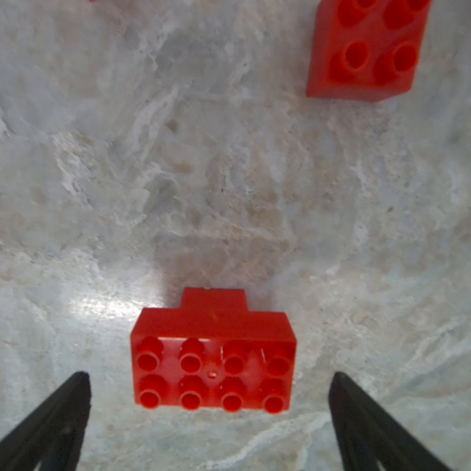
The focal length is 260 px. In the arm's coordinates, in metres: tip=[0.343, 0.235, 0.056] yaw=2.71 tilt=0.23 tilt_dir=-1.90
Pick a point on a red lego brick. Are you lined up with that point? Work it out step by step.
Red lego brick: at (213, 354)
Going straight down, the gripper lands at: (216, 372)
Offset right in the picture ≈ -0.002 m
Offset up in the picture ≈ 0.007 m
Picture right, in the arm's axes = (cos(yaw), sin(yaw)) = (cos(2.71), sin(2.71)) = (-0.908, 0.418)
Picture up, in the arm's axes = (-sin(yaw), cos(yaw)) = (-0.418, -0.908)
Move = offset right × picture right + offset up × picture up = -0.002 × (-0.908, 0.418) + 0.007 × (-0.418, -0.908) = (-0.001, -0.007) m
New position = tip + move = (0.343, 0.235) + (-0.001, -0.007) = (0.342, 0.228) m
Length of the move = √((-0.001)² + (-0.007)²) = 0.007 m
Lined up (within 0.02 m)? 0.007 < 0.02, so yes
